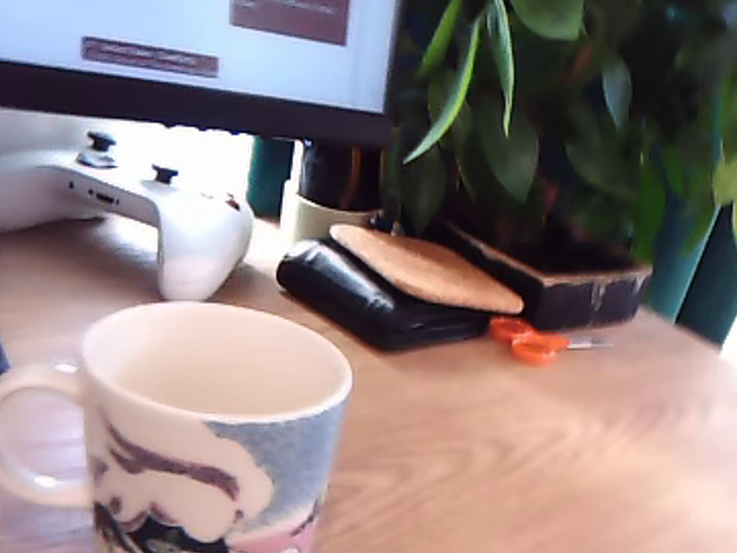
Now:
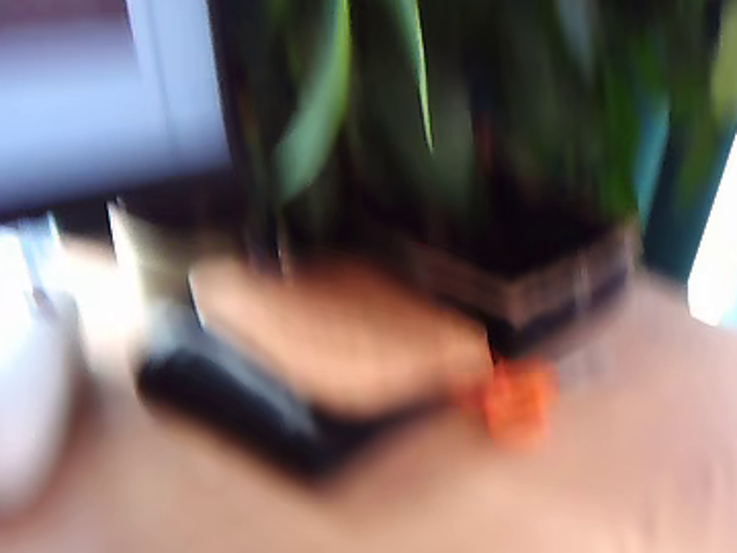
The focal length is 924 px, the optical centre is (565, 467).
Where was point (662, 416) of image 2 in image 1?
[640, 375]
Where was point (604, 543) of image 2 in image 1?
[575, 419]
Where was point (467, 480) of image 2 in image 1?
[488, 369]
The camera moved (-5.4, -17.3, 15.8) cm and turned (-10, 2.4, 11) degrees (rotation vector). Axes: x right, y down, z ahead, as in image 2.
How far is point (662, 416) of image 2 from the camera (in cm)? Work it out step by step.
Same point in image 1: (640, 375)
Lens distortion: small
With the camera's turn undone = (640, 375) rotated by (10, -2.4, -11) degrees = (568, 199)
Parallax in y = 199 - 416 = -217 px
Pixels from centre = 199 - 467 = -268 px
Depth = (focal length * move down - pixels from centre * move ahead) / parallax = (924 * (-17.3) - (-268) * 15.8) / (-217) = (-15985.2 - (-4234.4)) / (-217) = -11750.8 / (-217) = 54.2 cm
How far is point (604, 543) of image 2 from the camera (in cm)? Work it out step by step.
Same point in image 1: (575, 419)
Lens distortion: small
With the camera's turn undone = (575, 419) rotated by (10, -2.4, -11) degrees = (511, 258)
Parallax in y = 258 - 543 = -285 px
Pixels from centre = 258 - 467 = -209 px
Depth = (focal length * move down - pixels from centre * move ahead) / parallax = (924 * (-17.3) - (-209) * 15.8) / (-285) = (-15985.2 - (-3302.2)) / (-285) = -12683 / (-285) = 44.5 cm
